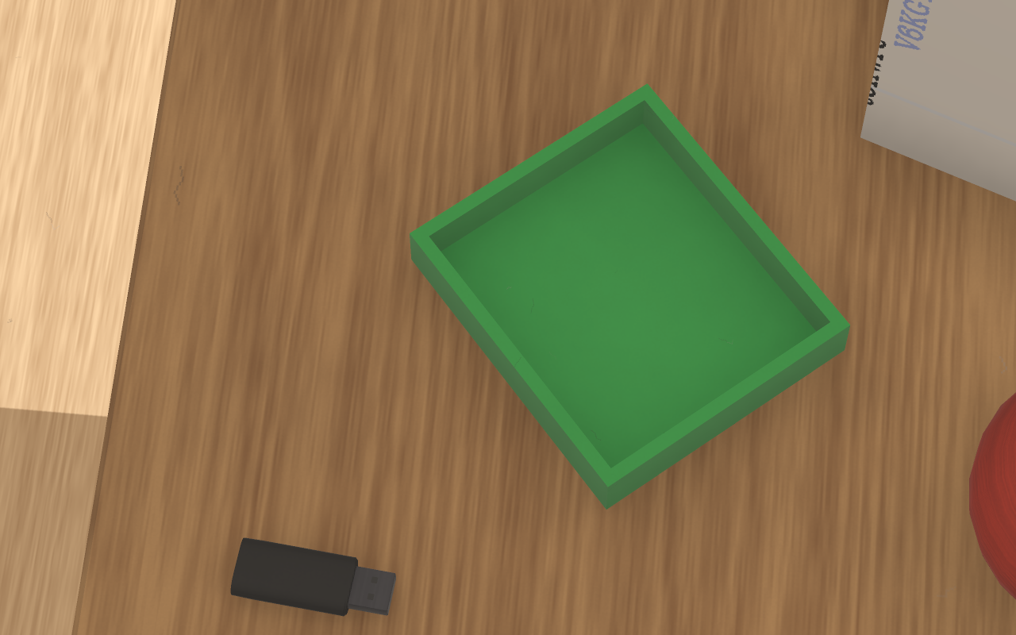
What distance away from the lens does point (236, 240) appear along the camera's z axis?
3.092ft

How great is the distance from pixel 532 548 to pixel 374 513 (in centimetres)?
4.8

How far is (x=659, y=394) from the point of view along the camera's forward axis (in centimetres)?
91.6

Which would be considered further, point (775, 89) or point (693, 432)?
point (775, 89)

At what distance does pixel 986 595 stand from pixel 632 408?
0.119m

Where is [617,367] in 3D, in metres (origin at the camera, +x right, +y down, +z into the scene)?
(0.033, 0.015, 0.920)

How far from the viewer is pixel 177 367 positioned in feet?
3.031

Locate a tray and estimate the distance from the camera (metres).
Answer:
[628,294], 0.930 metres

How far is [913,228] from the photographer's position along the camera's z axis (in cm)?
94.3

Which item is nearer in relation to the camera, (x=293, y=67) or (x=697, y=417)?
(x=697, y=417)

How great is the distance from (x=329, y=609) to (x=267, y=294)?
10.8 cm

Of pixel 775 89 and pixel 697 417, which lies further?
pixel 775 89

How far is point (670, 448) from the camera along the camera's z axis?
895 mm

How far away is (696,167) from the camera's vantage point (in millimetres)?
936

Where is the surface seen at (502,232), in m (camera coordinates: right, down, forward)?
(-0.002, -0.026, 0.940)

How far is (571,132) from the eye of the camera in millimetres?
938

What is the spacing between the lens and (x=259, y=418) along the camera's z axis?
3.007ft

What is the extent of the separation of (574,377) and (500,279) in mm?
40
